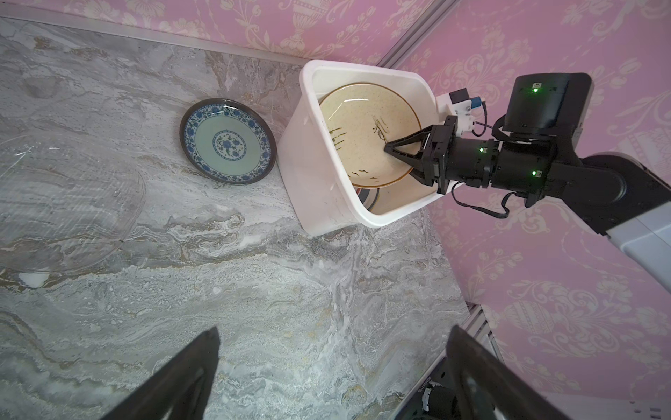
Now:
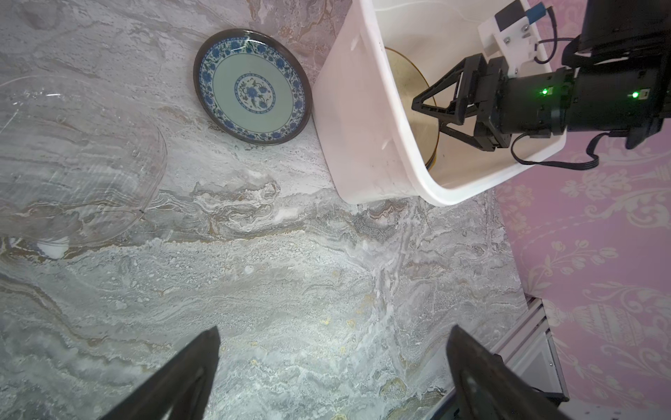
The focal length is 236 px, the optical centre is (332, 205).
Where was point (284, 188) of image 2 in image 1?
[248, 219]
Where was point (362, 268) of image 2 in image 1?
[320, 285]
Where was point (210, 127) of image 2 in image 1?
[183, 171]
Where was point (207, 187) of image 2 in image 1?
[180, 220]
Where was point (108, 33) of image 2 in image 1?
[98, 99]
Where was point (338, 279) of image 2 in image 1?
[299, 295]
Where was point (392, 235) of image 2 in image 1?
[345, 254]
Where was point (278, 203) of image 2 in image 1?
[242, 231]
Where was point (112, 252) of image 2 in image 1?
[90, 280]
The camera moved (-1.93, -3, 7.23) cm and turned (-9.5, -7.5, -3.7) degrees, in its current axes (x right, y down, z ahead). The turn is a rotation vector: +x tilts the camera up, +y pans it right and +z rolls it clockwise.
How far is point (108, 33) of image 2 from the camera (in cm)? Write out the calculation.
Match in image 1: (98, 99)
Lens distortion: small, but non-square pixels can throw off triangulation
Depth ≈ 26.3 cm
